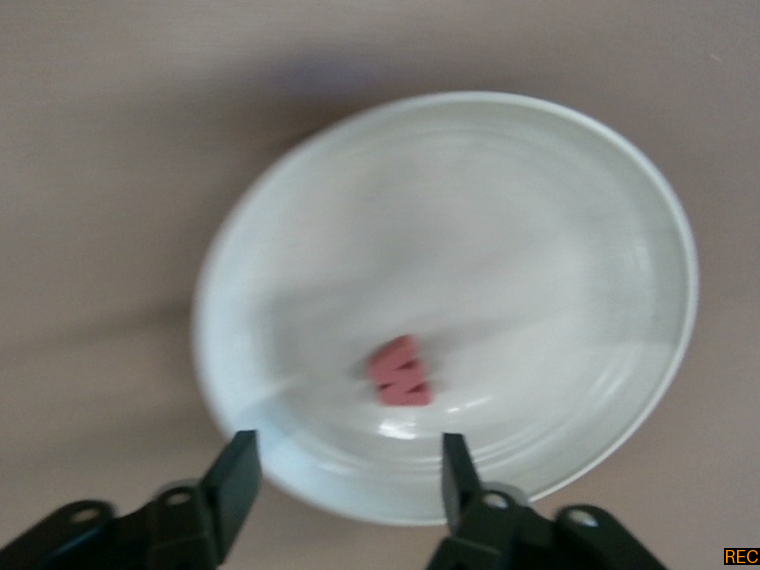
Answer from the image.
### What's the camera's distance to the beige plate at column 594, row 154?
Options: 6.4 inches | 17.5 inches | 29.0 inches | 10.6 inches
6.4 inches

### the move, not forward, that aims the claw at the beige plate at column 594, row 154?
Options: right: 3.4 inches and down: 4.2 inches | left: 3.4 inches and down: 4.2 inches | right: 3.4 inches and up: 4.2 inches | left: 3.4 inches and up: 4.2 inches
right: 3.4 inches and up: 4.2 inches

